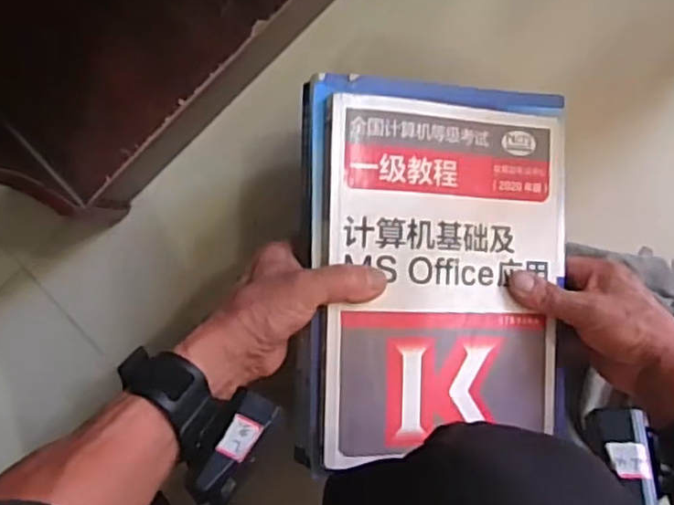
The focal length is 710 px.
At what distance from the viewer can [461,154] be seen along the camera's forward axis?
0.52 metres

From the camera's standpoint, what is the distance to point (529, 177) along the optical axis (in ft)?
1.78

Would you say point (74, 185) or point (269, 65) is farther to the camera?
point (269, 65)

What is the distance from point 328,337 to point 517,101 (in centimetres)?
24.8

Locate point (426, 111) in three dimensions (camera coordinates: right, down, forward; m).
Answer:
(0.063, -0.100, 0.506)

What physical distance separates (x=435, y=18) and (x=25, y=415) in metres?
0.53

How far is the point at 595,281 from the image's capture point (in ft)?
1.75

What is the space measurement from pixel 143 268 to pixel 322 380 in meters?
0.25

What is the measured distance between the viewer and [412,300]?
19.55 inches

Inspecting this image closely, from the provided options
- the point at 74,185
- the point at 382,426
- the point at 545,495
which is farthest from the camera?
the point at 74,185

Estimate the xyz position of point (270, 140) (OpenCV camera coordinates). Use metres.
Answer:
(-0.061, -0.102, 0.638)

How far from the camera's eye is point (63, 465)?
1.166ft

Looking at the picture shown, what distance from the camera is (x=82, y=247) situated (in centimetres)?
64.7

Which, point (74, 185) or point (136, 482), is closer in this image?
point (136, 482)

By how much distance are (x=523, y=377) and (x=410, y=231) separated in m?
0.15

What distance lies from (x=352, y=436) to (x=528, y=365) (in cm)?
15.2

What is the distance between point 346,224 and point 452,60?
0.30m

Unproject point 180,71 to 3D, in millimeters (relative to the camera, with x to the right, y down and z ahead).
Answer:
(-117, -135, 523)

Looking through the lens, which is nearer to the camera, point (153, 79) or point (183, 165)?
point (153, 79)

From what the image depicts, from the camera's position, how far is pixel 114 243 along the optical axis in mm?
645

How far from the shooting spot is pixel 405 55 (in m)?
0.65

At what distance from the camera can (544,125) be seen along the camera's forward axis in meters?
0.55

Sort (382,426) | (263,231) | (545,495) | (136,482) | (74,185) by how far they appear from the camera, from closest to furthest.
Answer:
(545,495)
(136,482)
(382,426)
(74,185)
(263,231)
